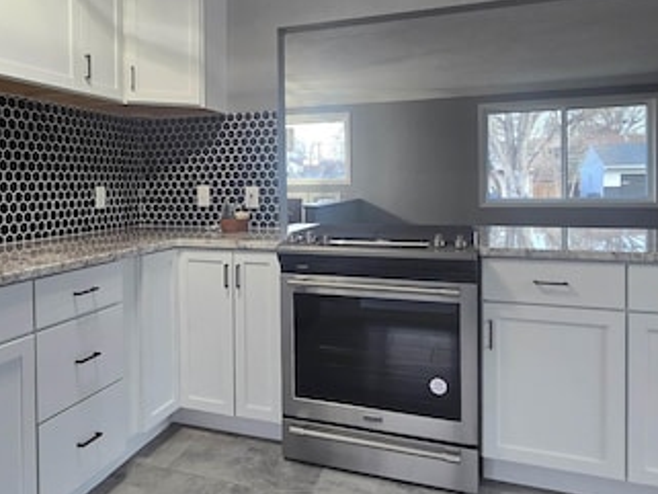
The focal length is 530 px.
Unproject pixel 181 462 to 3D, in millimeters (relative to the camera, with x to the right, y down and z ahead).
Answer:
(-643, 895, 2305)

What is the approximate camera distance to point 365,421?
229cm

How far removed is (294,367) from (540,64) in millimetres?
3704

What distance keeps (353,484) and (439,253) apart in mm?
973

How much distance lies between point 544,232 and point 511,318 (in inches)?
26.4

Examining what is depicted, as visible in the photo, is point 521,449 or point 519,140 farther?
point 519,140

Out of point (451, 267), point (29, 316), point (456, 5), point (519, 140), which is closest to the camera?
point (29, 316)

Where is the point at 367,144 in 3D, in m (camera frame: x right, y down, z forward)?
(0.41, -1.23, 6.25)

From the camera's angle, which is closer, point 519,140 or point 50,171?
point 50,171

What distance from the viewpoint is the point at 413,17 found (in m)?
2.64

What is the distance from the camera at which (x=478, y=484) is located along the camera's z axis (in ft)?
7.37

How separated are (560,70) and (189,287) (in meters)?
4.11

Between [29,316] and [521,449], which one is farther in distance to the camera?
[521,449]

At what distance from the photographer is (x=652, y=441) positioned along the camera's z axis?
212 cm

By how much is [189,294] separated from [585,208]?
4.69m

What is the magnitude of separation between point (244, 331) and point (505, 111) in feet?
14.6

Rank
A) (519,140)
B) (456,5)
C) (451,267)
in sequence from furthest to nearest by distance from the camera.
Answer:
(519,140)
(456,5)
(451,267)

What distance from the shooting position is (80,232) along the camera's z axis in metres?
2.53

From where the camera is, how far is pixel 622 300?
209 cm

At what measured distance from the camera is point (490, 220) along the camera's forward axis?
6122 mm

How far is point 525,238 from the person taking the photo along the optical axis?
96.7 inches

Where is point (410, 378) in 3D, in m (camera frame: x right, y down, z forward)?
(0.30, 0.50, 2.25)

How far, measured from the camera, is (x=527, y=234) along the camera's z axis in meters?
2.63
